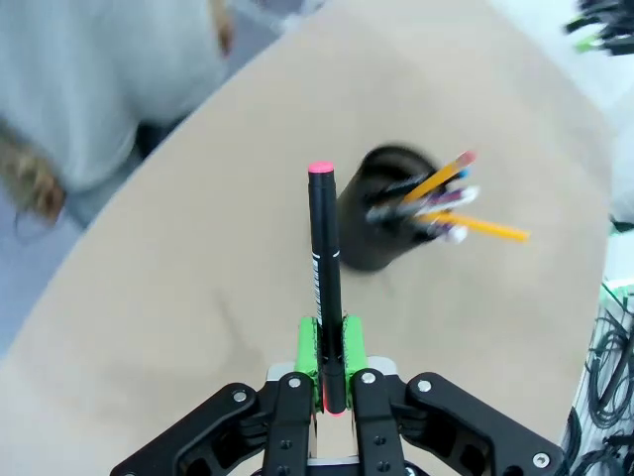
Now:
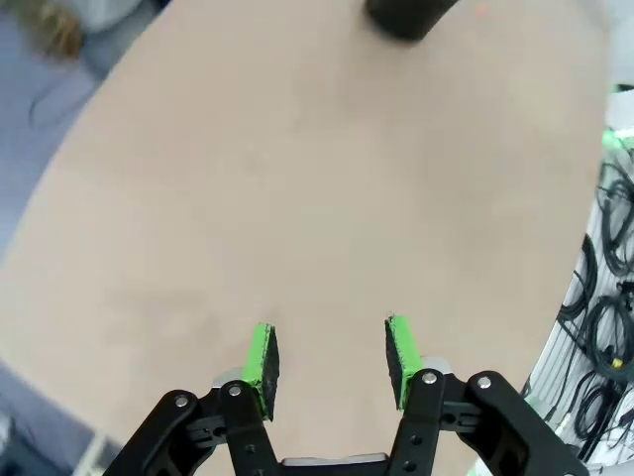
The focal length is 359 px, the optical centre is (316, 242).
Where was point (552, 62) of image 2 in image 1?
[541, 248]
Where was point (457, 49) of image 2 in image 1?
[428, 266]
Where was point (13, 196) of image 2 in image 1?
out of view
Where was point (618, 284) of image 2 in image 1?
[604, 439]
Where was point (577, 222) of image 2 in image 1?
[554, 429]
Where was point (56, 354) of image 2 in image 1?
out of view
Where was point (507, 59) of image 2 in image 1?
[488, 264]
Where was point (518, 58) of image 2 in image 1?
[502, 256]
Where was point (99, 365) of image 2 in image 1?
out of view
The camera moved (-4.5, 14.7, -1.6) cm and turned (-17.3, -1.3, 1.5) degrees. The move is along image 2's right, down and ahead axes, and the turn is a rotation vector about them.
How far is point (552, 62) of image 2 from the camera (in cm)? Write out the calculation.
Same point in image 1: (541, 248)
Lens distortion: too large to triangulate
Estimated depth ~ 41.1 cm
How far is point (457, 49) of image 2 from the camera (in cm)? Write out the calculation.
Same point in image 1: (428, 266)
Lens distortion: too large to triangulate
Estimated depth ~ 36.8 cm
